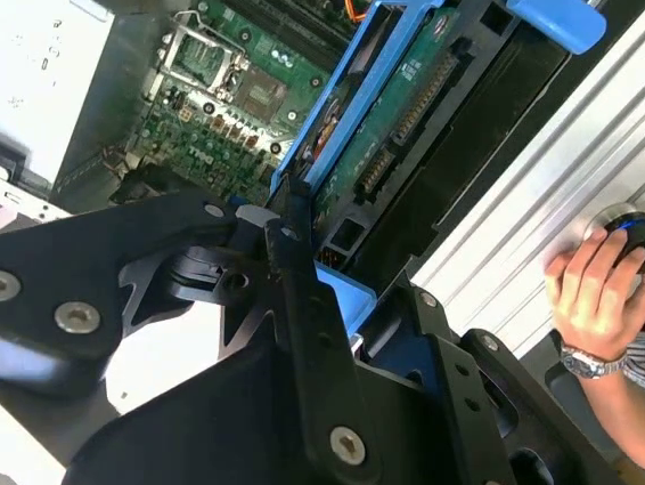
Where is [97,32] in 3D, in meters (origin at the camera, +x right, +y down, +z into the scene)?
(-0.140, -0.130, 0.274)

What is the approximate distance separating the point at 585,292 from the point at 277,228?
0.466 m

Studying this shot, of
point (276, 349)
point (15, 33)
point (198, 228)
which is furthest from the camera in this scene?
point (15, 33)

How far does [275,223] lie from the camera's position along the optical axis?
12.4cm

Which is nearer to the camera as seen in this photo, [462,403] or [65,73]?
[462,403]

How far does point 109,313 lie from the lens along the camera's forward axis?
0.072 m

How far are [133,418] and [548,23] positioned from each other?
11.2 cm

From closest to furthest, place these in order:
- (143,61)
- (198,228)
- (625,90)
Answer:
(198,228), (143,61), (625,90)

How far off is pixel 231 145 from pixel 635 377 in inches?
34.25

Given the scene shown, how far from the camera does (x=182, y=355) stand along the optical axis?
60.4 cm

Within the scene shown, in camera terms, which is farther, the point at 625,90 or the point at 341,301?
the point at 625,90

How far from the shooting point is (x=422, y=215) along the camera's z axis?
126mm

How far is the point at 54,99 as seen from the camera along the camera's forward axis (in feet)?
0.963

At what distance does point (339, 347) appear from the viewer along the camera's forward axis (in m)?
0.084

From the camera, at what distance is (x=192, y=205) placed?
0.367ft

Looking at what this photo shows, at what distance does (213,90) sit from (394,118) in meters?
0.341

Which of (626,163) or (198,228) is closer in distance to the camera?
(198,228)

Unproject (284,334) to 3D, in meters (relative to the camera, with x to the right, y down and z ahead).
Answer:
(-0.007, 0.017, 0.083)

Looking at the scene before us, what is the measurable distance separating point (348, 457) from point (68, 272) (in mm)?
54

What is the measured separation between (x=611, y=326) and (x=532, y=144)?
0.210 meters

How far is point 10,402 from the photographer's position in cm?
6.1

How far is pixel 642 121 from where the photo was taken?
45.3 centimetres

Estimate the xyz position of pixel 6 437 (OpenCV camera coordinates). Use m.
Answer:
(-0.045, 0.028, 0.062)
